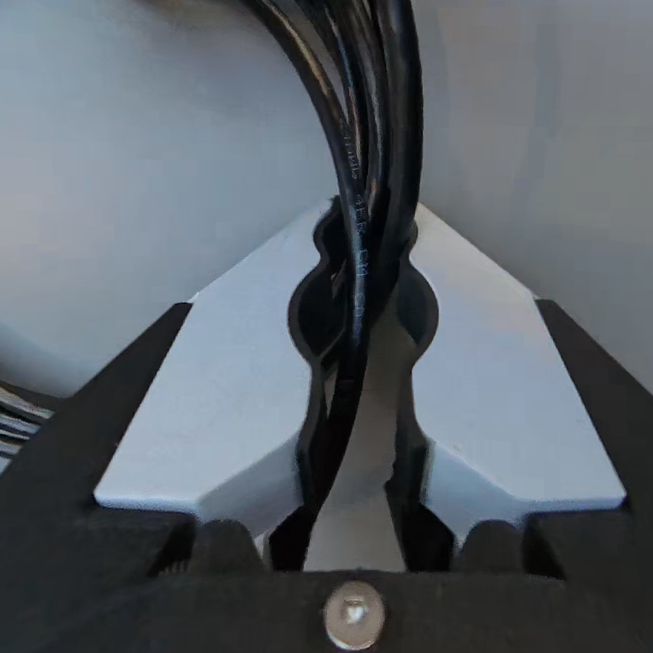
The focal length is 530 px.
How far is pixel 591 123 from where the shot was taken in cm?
13.6

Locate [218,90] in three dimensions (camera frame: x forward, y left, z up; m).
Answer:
(0.146, 0.031, 0.069)

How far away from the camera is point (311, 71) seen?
0.403ft

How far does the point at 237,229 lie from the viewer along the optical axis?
0.16m

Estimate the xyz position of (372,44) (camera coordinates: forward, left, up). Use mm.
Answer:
(120, -12, 70)

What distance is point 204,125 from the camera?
0.15 meters

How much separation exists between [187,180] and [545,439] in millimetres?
124

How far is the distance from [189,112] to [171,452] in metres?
0.11

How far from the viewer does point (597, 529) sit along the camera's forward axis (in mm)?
63

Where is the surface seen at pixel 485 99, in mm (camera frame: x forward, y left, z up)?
(138, -45, 65)

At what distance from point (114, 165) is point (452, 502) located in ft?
0.44

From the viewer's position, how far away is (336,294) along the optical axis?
13.9 centimetres

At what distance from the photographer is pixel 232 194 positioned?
15.4cm

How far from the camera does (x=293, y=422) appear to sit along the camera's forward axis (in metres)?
0.08

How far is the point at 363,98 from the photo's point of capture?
0.408ft
